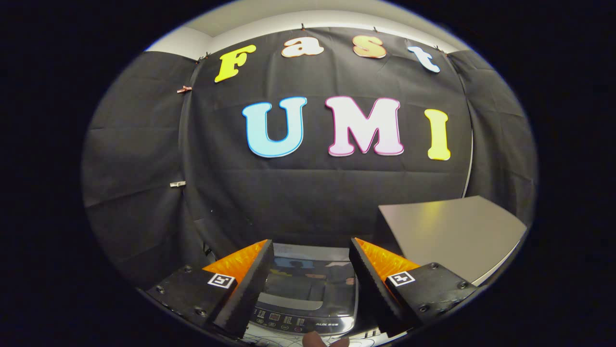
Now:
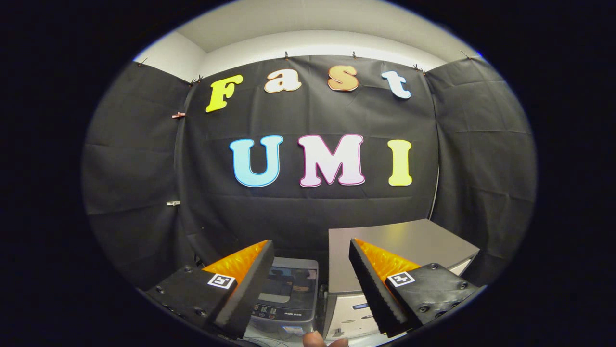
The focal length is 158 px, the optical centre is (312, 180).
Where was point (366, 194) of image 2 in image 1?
[404, 167]
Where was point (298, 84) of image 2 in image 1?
[320, 48]
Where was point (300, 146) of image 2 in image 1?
[327, 108]
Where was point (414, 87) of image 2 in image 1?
[440, 64]
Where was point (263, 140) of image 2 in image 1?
[282, 103]
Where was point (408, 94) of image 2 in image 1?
[437, 69]
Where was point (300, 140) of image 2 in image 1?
[328, 102]
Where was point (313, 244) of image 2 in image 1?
[345, 227]
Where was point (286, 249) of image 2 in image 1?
[309, 235]
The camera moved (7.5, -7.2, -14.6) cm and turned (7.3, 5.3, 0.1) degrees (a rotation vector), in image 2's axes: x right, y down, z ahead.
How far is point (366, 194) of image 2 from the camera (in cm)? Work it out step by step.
In image 1: (404, 167)
Lens distortion: too large to triangulate
Depth ≈ 84.5 cm
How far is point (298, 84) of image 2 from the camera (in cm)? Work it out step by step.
In image 1: (320, 48)
Lens distortion: too large to triangulate
Depth ≈ 81.9 cm
